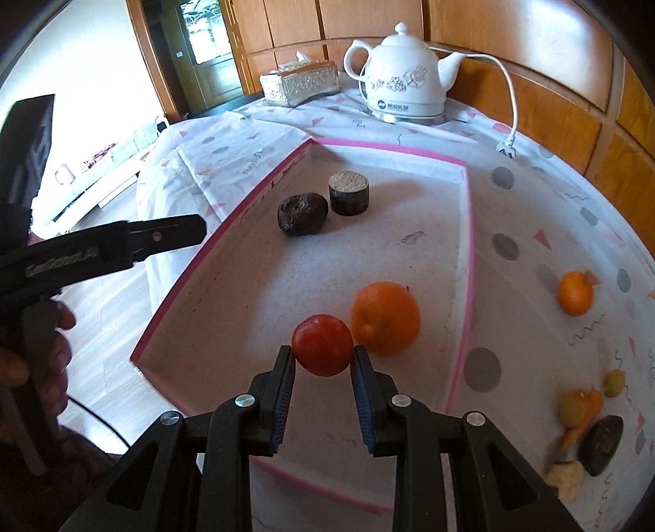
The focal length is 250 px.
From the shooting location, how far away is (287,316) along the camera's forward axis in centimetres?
16.9

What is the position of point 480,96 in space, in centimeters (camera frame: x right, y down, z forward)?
(29.9, -35.4, 30.0)

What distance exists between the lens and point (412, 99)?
1.010ft

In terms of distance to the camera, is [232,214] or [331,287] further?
[232,214]

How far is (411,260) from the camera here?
0.182 meters

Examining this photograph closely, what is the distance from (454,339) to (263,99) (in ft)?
2.573

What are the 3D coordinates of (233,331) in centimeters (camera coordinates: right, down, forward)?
(-6.2, 3.3, 16.7)

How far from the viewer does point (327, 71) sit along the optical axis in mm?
450

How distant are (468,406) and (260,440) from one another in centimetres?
12.5

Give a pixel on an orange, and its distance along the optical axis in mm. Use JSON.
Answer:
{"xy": [385, 318], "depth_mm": 122}

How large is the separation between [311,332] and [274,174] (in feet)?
0.609

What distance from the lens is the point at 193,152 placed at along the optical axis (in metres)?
0.403

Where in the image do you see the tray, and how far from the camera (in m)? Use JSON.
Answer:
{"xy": [466, 262], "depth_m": 0.147}

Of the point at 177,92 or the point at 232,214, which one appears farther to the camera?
the point at 177,92

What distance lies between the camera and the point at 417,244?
7.48 inches

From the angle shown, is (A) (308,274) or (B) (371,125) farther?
(B) (371,125)

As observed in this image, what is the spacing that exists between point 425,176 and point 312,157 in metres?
0.136

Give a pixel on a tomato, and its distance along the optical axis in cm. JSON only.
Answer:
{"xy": [323, 344], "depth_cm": 10.7}

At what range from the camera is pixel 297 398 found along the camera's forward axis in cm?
13.7

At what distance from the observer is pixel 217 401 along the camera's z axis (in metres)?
0.140
